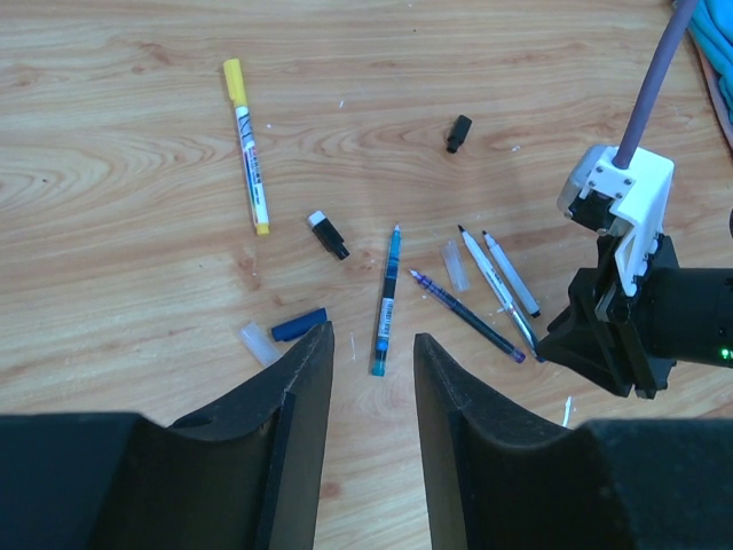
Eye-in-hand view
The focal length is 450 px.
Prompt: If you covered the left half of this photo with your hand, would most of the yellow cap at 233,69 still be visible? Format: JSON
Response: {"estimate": "no"}

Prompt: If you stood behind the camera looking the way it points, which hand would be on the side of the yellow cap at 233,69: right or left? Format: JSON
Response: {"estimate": "left"}

